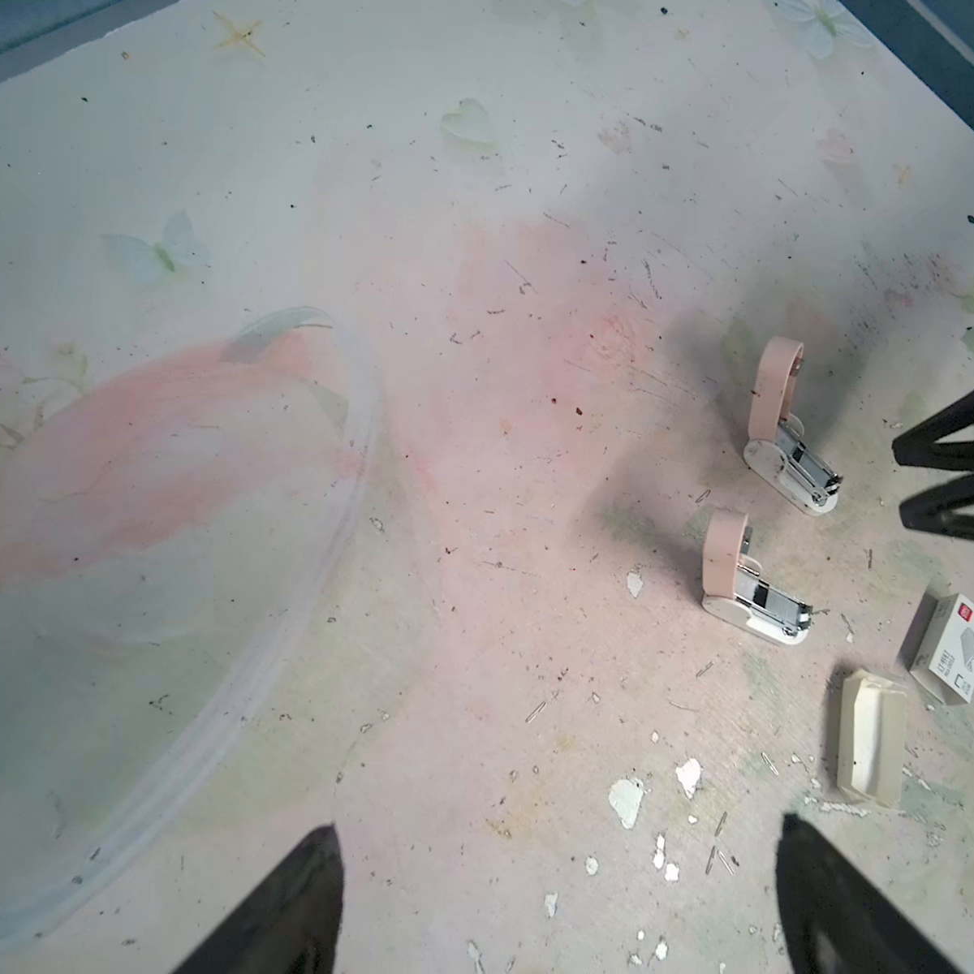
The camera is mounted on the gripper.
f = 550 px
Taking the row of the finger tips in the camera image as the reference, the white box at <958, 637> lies above it.
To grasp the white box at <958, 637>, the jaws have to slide right.
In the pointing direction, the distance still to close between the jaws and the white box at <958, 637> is 20 cm.
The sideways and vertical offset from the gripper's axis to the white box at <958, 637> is 24 cm right and 11 cm down.
